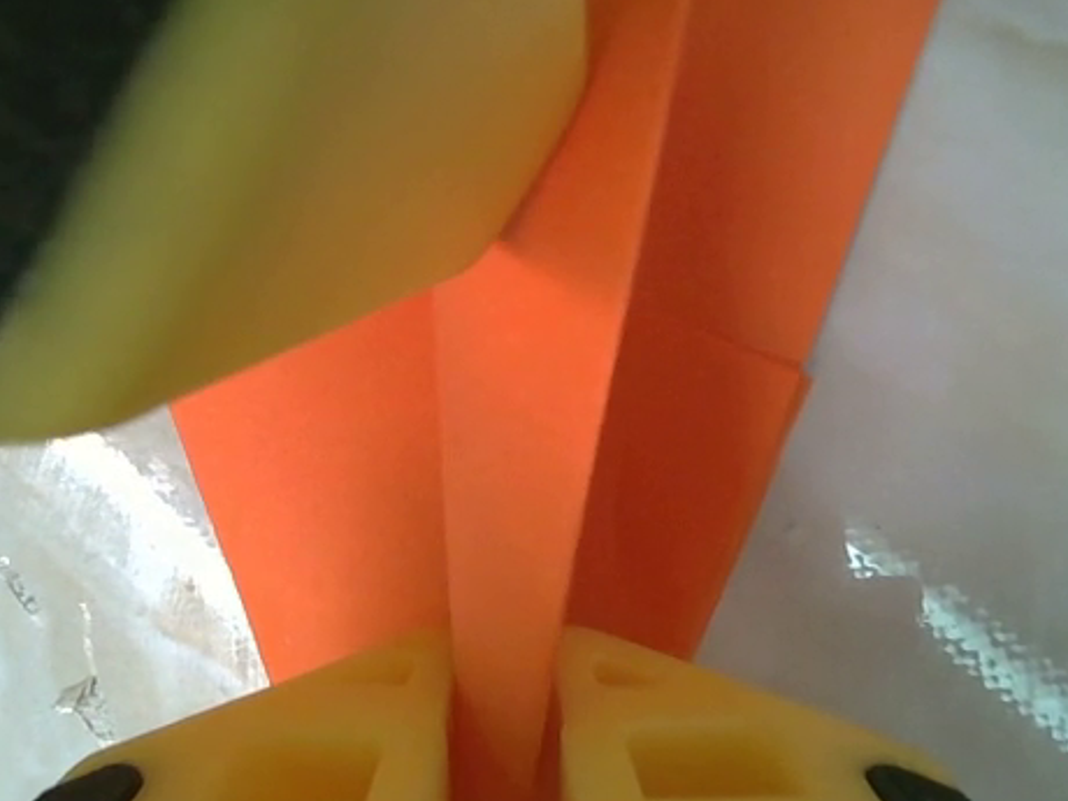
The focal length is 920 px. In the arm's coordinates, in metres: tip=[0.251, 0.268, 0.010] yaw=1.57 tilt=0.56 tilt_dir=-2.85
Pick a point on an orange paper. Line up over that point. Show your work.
Orange paper: at (781, 107)
Going straight down, the gripper lands at: (508, 670)
Gap right in the image ≈ 0.028 m
Gap up in the image ≈ 0.056 m
Image right, in the arm's axes = (cos(yaw), sin(yaw)) = (cos(1.57), sin(1.57)) = (0.001, 1.000)
Image up, in the arm's axes = (-sin(yaw), cos(yaw)) = (-1.000, 0.001)
Move = gap right * image right + gap up * image up = 0.028 * (0.001, 1.000) + 0.056 * (-1.000, 0.001) = (-0.056, 0.028) m
Target = tip + move = (0.251, 0.268) + (-0.056, 0.028) = (0.195, 0.296) m
Distance to move = sqrt((-0.056)^2 + 0.028^2) = 0.063 m
Lined up before moving (within 0.02 m)? 0.063 >= 0.02, so no
